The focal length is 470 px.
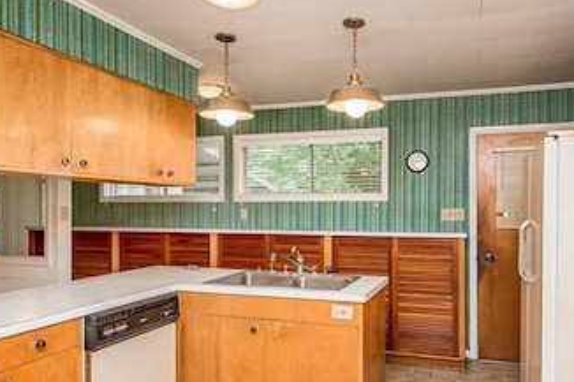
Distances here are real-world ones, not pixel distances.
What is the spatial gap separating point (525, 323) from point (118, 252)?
14.5 ft

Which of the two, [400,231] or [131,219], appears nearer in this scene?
[400,231]

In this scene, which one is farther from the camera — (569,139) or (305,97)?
(305,97)

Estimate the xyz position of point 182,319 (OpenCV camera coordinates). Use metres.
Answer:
(-0.63, 0.79, 2.86)

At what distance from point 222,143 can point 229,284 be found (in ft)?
8.93

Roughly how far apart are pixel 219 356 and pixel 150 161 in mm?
1423

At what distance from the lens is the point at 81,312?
2.21m

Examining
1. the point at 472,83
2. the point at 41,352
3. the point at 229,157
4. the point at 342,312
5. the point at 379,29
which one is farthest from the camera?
the point at 229,157

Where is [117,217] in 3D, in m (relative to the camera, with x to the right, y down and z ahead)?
(-2.03, 0.34, 5.79)

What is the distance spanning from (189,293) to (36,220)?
2.40 meters

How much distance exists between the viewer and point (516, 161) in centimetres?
422

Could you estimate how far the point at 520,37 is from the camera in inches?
122

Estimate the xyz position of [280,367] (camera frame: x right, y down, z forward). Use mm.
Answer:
(-31, 1008, 2611)

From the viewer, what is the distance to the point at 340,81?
13.9ft

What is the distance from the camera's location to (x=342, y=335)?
2484 mm

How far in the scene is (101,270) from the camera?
224 inches

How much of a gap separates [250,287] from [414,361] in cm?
228

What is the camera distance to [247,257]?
5008mm

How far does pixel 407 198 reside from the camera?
4545mm

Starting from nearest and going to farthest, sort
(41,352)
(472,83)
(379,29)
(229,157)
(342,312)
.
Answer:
(41,352), (342,312), (379,29), (472,83), (229,157)

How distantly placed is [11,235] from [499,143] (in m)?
4.62

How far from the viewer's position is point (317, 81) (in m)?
4.27

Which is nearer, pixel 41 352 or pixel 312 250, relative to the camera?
pixel 41 352
